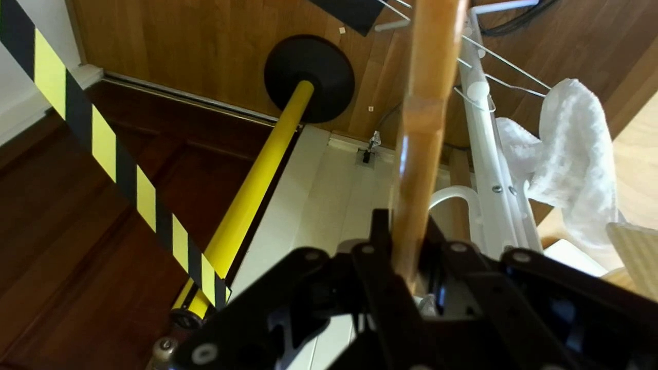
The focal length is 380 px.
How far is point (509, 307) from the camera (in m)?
0.091
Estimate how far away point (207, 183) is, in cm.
130.1
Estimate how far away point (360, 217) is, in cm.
126.5
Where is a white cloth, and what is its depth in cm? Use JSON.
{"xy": [565, 162], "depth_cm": 43.4}
